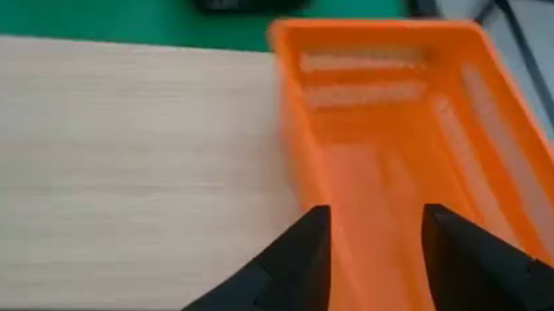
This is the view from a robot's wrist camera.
Depth to point (498, 300), please. In cm, please. Tell me briefly.
Estimated at 6.3 cm.
How much distance separates the camera from point (313, 288)? In cm, please. Tell me briefly.
Looks like 7.3 cm.
How far is point (498, 300) located from point (313, 288)? In cm, please. Tell me briefly.
Just about 2.9 cm.
How far into the scene is point (194, 268), counting from the camera? In cm, please. Tell me briefly.
Roughly 19.0 cm.
